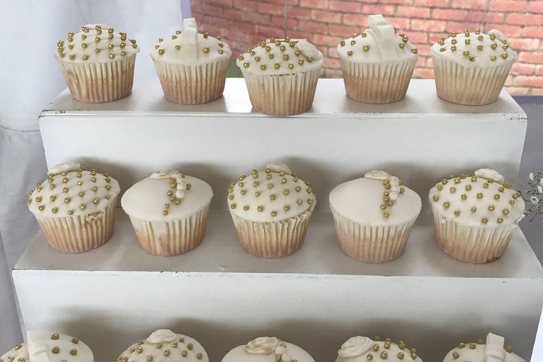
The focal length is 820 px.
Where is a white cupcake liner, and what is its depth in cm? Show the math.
Position in the image: (372, 239)
Edge pixels: (337, 235), (406, 244)
Span in the image = √((406 - 337)² + (244 - 235)²) = 70 px
True span ≈ 5.3 cm
Distance = focal length · true span / span in the image = 820 · 5.3 / 70 = 62.1 cm
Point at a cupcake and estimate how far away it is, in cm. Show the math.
Position in the image: (271, 211)
Edge pixels: (271, 257), (272, 163)
Span in the image = √((272 - 271)² + (257 - 163)²) = 94 px
True span ≈ 7.2 cm
Distance = focal length · true span / span in the image = 820 · 7.2 / 94 = 62.8 cm
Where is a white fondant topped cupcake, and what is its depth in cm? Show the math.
Position in the image: (168, 211)
Edge pixels: (133, 225), (212, 195)
Span in the image = √((212 - 133)² + (225 - 195)²) = 85 px
True span ≈ 6.6 cm
Distance = focal length · true span / span in the image = 820 · 6.6 / 85 = 63.7 cm
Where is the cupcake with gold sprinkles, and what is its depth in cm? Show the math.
Position in the image: (475, 215)
Edge pixels: (452, 257), (499, 173)
Span in the image = √((499 - 452)² + (257 - 173)²) = 96 px
True span ≈ 7.3 cm
Distance = focal length · true span / span in the image = 820 · 7.3 / 96 = 62.4 cm
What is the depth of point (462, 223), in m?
0.615
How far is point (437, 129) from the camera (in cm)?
65.8
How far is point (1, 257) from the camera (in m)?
0.838
